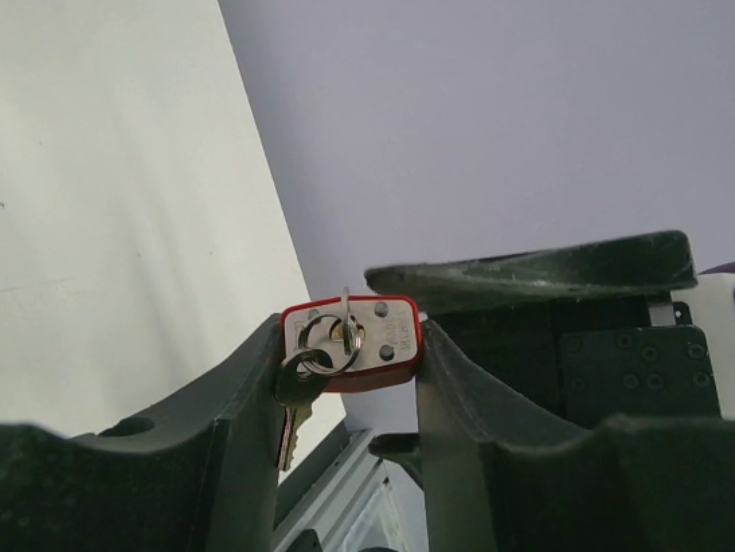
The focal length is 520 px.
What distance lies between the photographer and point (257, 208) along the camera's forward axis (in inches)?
24.11

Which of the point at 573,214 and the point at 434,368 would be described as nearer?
the point at 434,368

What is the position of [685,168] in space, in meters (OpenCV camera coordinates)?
(0.348, -0.117, 0.564)

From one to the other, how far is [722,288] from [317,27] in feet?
2.042

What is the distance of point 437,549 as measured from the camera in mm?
97

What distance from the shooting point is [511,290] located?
16.6 centimetres

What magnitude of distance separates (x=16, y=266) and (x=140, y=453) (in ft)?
1.150

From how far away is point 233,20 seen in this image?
71.6 centimetres

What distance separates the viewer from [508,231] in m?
0.639

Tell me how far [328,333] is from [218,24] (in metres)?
0.636

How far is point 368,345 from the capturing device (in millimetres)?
125

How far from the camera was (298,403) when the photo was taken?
0.125 meters

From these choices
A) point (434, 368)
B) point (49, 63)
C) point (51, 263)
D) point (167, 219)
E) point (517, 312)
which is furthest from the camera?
point (167, 219)

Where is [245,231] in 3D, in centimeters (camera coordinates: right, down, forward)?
(-13.5, -4.9, 57.6)

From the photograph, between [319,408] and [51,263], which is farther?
[319,408]

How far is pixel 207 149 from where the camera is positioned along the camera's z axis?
55.3 centimetres

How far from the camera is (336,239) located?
0.717m

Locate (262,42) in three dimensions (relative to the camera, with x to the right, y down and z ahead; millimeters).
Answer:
(-144, -322, 707)

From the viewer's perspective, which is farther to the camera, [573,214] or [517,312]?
[573,214]

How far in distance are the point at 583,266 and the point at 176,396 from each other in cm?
14.1

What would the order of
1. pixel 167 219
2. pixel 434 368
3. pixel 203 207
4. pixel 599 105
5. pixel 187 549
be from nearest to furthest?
pixel 187 549 < pixel 434 368 < pixel 167 219 < pixel 203 207 < pixel 599 105

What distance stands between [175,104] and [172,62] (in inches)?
2.03

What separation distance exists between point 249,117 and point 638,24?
46.0cm
